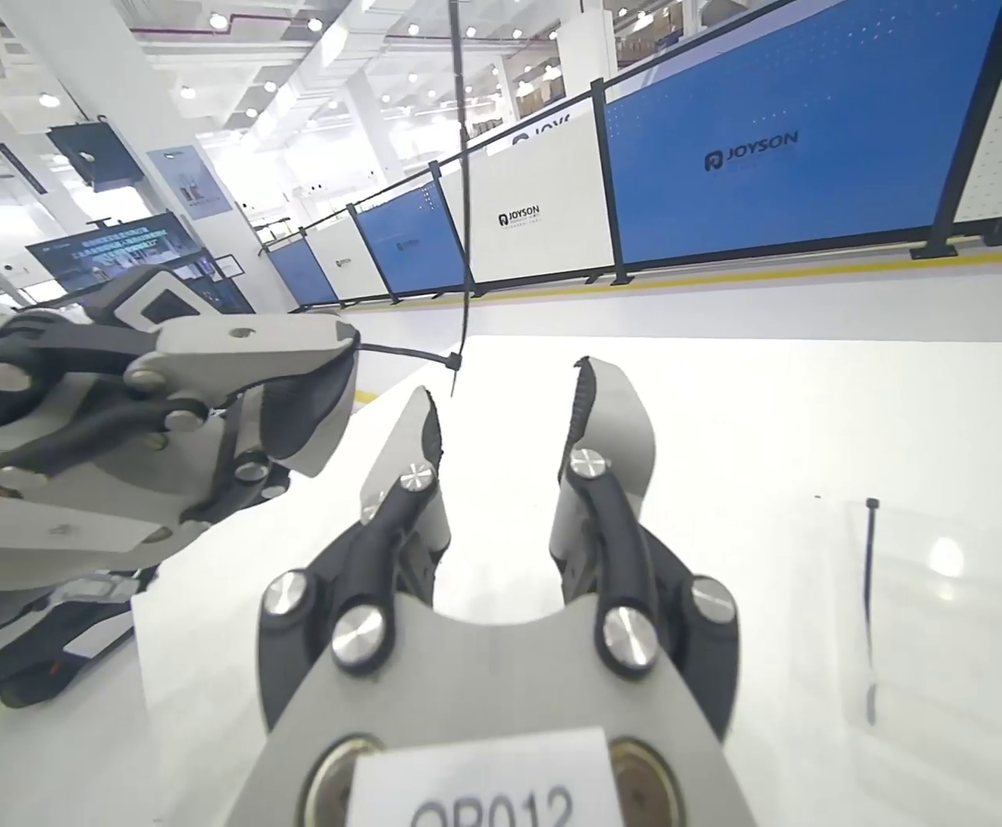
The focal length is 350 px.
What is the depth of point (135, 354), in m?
0.117
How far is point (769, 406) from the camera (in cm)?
32.1
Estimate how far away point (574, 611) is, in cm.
6.3
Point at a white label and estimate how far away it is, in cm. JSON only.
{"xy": [551, 779], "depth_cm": 4.3}
